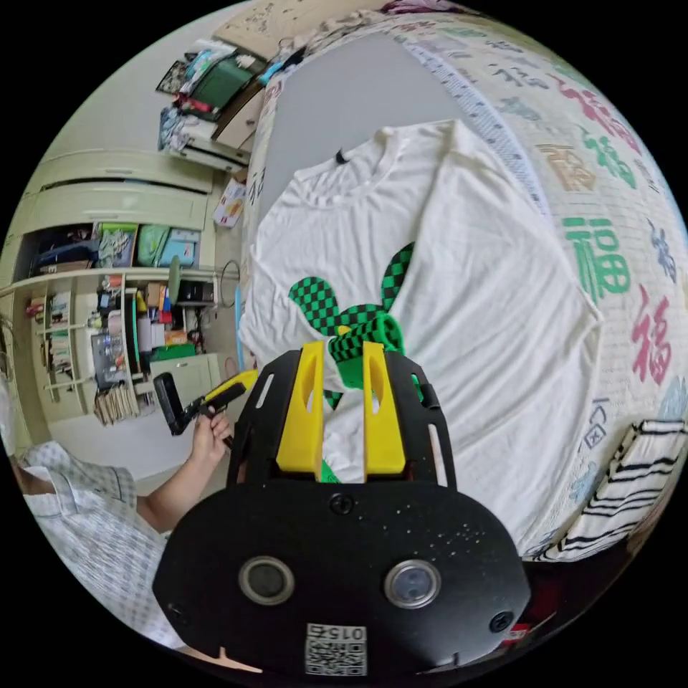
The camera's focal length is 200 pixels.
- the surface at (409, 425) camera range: 7.1 cm
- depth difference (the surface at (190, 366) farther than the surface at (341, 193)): 116.8 cm
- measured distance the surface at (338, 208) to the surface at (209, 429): 38.1 cm
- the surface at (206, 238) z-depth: 133.5 cm
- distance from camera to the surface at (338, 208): 22.9 cm
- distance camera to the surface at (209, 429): 26.9 cm
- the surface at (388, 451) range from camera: 6.2 cm
